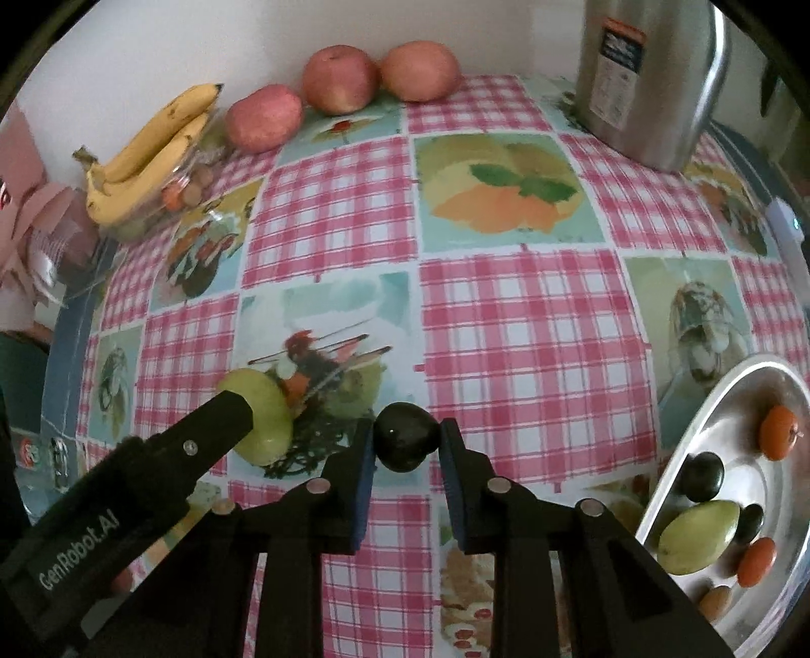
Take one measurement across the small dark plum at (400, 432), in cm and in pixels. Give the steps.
True span ~ 2.5 cm
Edge pixels: (381, 411), (425, 459)
Span in the image = sqrt((425 - 381)**2 + (459 - 411)**2) = 65 px
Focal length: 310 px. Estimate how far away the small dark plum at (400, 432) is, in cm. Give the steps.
Depth = focal length * true span / span in the image = 310 * 2.5 / 65 = 11.9 cm
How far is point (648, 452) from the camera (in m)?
0.12
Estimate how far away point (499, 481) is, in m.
0.07
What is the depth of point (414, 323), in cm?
15.8
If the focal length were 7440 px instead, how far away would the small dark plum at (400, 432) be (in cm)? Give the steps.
Depth = focal length * true span / span in the image = 7440 * 2.5 / 65 = 286.2 cm
